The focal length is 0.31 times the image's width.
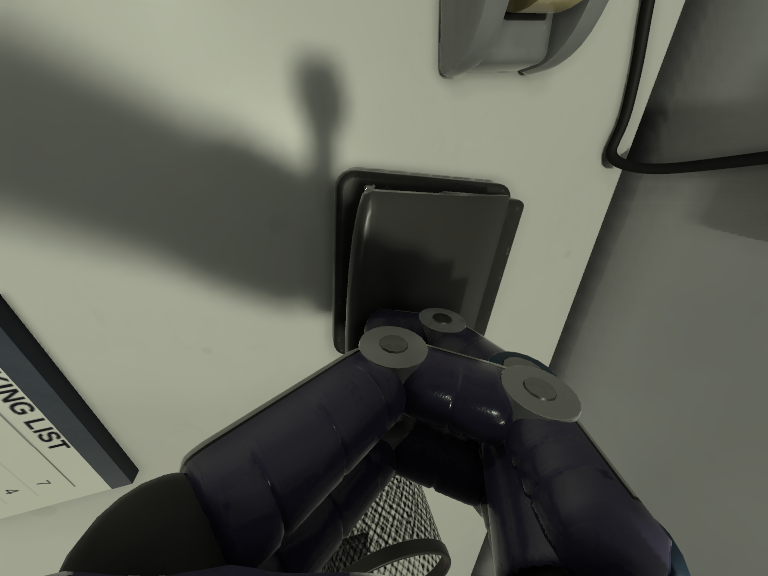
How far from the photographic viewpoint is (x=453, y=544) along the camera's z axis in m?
0.420

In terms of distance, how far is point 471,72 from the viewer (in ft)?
0.465

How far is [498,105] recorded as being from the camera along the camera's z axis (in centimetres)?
15.3

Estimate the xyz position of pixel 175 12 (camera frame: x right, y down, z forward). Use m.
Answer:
(-0.081, -0.107, 0.105)

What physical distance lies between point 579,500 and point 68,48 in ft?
0.661

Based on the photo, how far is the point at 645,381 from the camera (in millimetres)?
208

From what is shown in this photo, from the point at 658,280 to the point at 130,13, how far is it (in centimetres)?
32.0

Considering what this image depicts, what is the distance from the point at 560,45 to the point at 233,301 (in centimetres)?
20.8

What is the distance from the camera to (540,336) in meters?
0.253

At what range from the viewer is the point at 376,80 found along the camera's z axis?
132 millimetres

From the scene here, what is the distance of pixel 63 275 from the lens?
0.133m

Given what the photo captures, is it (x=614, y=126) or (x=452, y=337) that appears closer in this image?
(x=452, y=337)

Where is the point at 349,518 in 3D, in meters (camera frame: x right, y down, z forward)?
(-0.007, 0.050, 0.058)

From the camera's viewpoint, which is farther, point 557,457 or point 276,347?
point 276,347

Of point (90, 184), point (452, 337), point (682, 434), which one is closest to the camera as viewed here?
point (452, 337)

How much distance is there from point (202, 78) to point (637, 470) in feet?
1.261

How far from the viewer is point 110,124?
0.374 ft

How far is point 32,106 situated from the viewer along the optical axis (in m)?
0.106

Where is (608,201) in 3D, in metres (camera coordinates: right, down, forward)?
(0.169, -0.065, 0.204)

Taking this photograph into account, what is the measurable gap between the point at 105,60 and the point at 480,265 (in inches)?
7.02

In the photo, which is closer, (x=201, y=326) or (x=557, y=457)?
(x=557, y=457)

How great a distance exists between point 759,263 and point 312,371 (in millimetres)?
274

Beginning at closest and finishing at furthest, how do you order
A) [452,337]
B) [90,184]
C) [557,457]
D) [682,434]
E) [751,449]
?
[557,457] < [452,337] < [90,184] < [751,449] < [682,434]
